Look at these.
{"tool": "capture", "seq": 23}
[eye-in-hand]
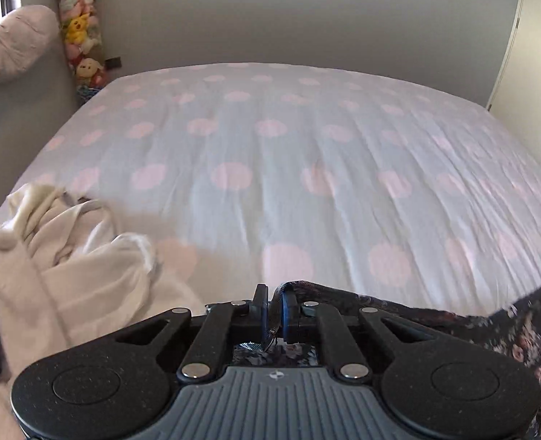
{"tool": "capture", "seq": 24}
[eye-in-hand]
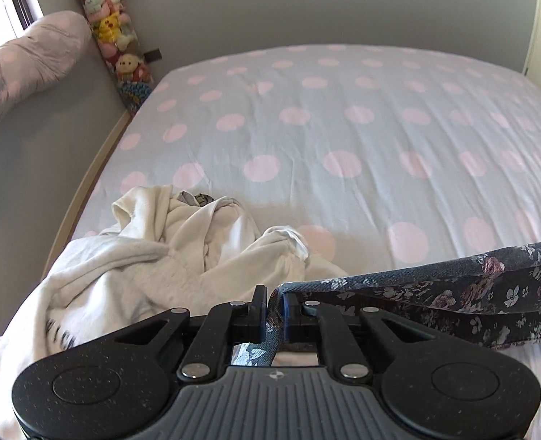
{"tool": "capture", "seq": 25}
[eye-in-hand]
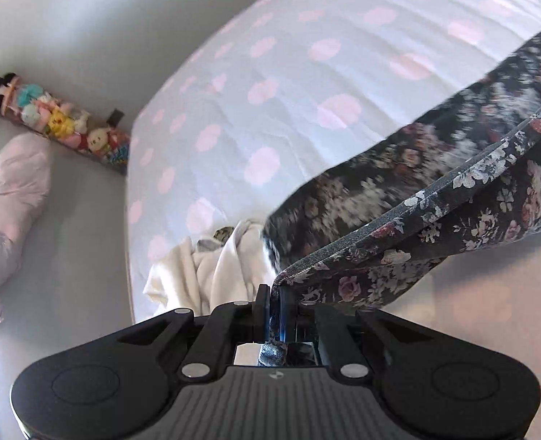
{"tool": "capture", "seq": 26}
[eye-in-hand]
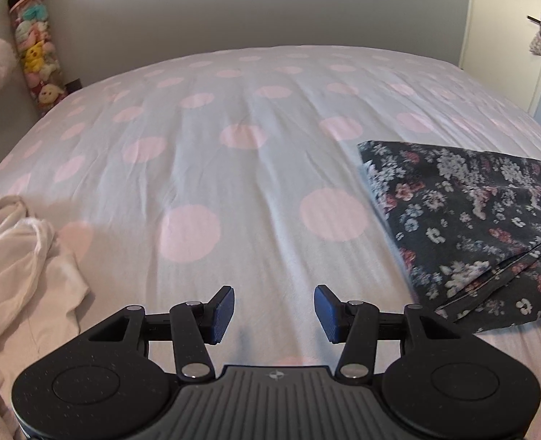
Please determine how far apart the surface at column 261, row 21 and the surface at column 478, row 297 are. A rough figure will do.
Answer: ~1.70 m
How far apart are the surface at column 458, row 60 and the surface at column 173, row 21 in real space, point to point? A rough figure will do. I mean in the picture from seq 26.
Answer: Roughly 2.08 m.
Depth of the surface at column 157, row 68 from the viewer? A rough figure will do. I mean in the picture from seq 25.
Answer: About 1.39 m.
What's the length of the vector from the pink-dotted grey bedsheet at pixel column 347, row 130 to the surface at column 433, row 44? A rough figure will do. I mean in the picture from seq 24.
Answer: That's roughly 1.55 m.
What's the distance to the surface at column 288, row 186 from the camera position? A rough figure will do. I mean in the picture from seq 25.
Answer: That's 0.36 m.
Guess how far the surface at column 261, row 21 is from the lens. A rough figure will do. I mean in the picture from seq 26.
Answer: Approximately 1.30 m.
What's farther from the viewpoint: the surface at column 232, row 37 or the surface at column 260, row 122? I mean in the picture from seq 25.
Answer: That would be the surface at column 232, row 37.
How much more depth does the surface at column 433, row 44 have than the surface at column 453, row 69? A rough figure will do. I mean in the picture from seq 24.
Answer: The surface at column 433, row 44 is 0.59 m farther back.
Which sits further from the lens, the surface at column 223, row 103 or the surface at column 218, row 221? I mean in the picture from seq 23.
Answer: The surface at column 223, row 103 sits farther back.
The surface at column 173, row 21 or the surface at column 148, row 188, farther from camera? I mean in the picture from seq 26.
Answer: Probably the surface at column 173, row 21.
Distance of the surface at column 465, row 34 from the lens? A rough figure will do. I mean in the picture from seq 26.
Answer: Roughly 1.29 m from the viewpoint.
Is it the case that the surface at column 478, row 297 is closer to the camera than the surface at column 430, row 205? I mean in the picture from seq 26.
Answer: yes
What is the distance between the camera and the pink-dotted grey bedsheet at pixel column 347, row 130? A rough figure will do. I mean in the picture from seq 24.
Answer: The pink-dotted grey bedsheet at pixel column 347, row 130 sits about 0.52 m away.
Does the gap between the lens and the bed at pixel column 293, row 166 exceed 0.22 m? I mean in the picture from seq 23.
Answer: yes
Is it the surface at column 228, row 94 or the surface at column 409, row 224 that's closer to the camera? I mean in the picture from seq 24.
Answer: the surface at column 409, row 224
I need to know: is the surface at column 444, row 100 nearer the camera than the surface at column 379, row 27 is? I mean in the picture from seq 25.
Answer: yes
